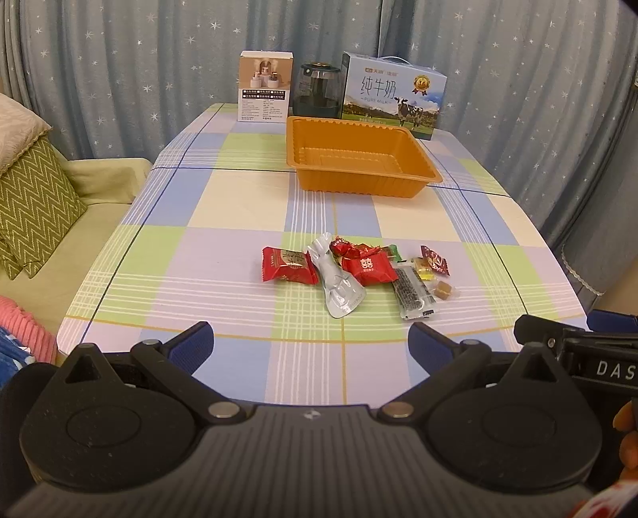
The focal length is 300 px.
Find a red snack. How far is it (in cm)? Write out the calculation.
Location: (286, 265)
Edges: (262, 264), (313, 267)
Size in the image = sqrt((313 - 262)**2 + (267 - 264)**2) = 51 px
True size ~ 6.3 cm
Distance = focal length * true size / size in the image = 300 * 6.3 / 51 = 37.1 cm
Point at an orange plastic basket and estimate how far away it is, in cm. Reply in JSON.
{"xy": [335, 155], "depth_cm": 61.0}
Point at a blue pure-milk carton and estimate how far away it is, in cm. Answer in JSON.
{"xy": [386, 90], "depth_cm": 68.0}
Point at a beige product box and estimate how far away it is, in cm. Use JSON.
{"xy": [264, 71], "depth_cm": 63.6}
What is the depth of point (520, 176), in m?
1.093
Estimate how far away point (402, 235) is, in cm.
45.5
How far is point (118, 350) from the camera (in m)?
0.264
